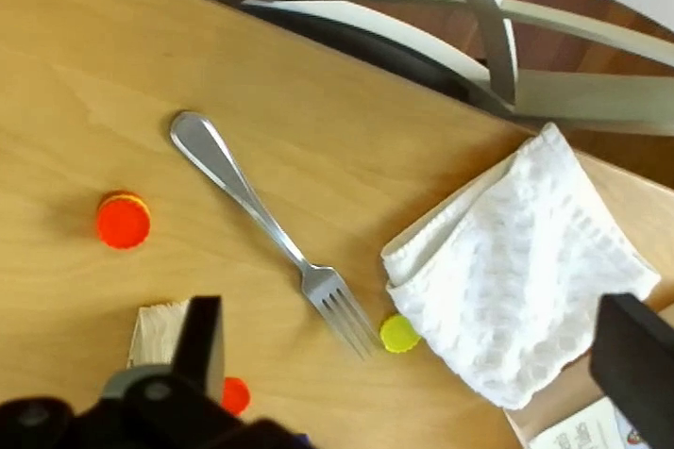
**Question:** Quick one: is the red-orange cap located at x=125, y=221 under 20 millimeters wide? Answer in JSON.
**Answer:** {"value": false}

**Question:** For my lab report, what is the width of the white cloth, in millimetres? Answer in JSON.
**Answer:** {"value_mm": 152}

